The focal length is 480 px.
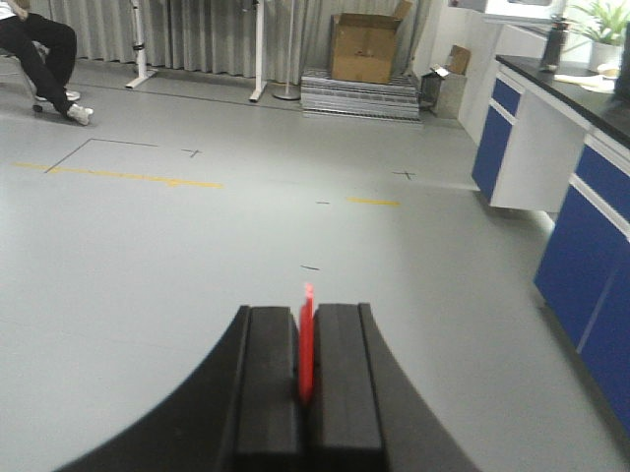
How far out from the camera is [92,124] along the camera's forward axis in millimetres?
3128

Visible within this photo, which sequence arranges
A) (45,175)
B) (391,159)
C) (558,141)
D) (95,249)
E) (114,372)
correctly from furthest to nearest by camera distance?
(391,159), (45,175), (558,141), (95,249), (114,372)

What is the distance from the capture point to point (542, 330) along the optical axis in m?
1.71

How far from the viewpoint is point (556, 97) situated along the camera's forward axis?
178.5cm

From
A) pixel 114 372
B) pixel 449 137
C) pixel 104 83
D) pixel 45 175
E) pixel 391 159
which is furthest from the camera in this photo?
pixel 104 83

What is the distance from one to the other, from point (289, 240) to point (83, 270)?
815mm

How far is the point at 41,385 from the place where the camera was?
1.32m

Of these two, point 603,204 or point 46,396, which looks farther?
point 603,204

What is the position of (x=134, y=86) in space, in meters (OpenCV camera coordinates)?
(-1.374, -1.043, 3.957)

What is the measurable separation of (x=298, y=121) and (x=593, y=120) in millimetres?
2309

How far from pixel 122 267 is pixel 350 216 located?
1059mm

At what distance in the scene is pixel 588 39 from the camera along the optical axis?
216.3 centimetres

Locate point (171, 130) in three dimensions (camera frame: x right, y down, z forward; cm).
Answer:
(-86.0, -54.9, 316.8)

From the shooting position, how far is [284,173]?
272.9 cm

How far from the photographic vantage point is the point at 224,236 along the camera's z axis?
6.809 ft

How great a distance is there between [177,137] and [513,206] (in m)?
1.99

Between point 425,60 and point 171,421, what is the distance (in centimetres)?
470.4

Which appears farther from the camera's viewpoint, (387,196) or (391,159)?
(391,159)

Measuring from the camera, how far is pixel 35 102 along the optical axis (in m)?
3.21

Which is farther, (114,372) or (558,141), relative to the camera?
(558,141)

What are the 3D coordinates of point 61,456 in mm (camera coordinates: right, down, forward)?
(-567, 569, 1144)

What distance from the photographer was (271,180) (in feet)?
8.62

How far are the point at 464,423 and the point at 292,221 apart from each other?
1164mm
